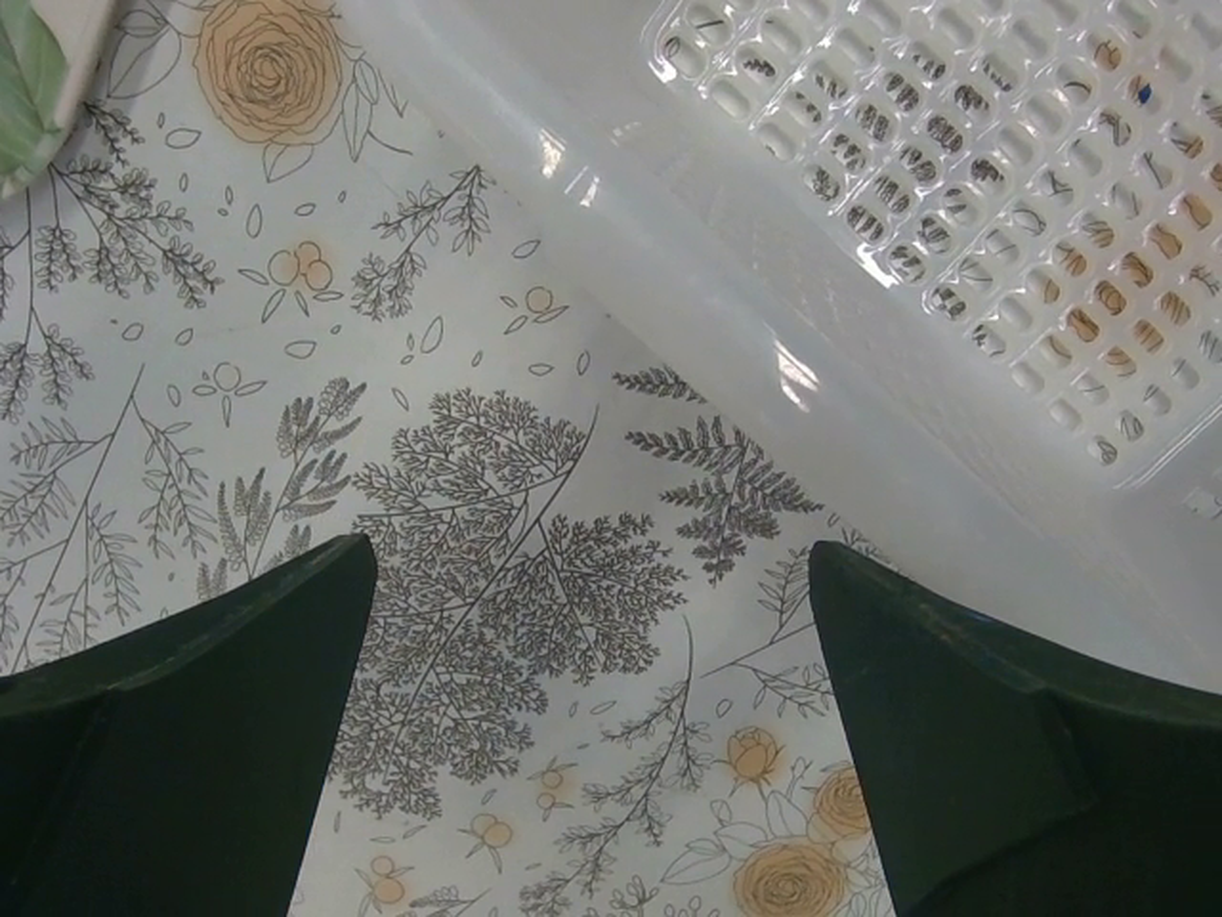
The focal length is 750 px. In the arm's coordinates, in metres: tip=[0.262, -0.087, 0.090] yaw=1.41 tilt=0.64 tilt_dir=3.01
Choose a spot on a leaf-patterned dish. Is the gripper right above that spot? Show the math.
Leaf-patterned dish: at (48, 37)
Where the gripper would land: (597, 466)
Error right in the picture ≈ -0.141 m
Error up in the picture ≈ 0.114 m
Picture right, in the arm's axes = (cos(yaw), sin(yaw)) = (cos(1.41), sin(1.41)) = (0.160, 0.987)
Picture up, in the arm's axes = (-sin(yaw), cos(yaw)) = (-0.987, 0.160)
Move = error right × picture right + error up × picture up = -0.141 × (0.160, 0.987) + 0.114 × (-0.987, 0.160) = (-0.135, -0.121) m
Goal = tip + move = (0.262, -0.087) + (-0.135, -0.121) = (0.127, -0.208) m
Distance to move = √((-0.135)² + (-0.121)²) = 0.181 m
Lined up (within 0.02 m)? 0.181 ≥ 0.02, so no
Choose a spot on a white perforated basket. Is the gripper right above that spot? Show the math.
White perforated basket: at (919, 234)
Where the gripper would land: (597, 466)
Error right in the picture ≈ 0.088 m
Error up in the picture ≈ 0.066 m
Picture right, in the arm's axes = (cos(yaw), sin(yaw)) = (cos(1.41), sin(1.41)) = (0.160, 0.987)
Picture up, in the arm's axes = (-sin(yaw), cos(yaw)) = (-0.987, 0.160)
Move = error right × picture right + error up × picture up = 0.088 × (0.160, 0.987) + 0.066 × (-0.987, 0.160) = (-0.051, 0.097) m
Goal = tip + move = (0.262, -0.087) + (-0.051, 0.097) = (0.211, 0.010) m
Distance to move = √((-0.051)² + 0.097²) = 0.110 m
Lined up (within 0.02 m)? 0.110 ≥ 0.02, so no
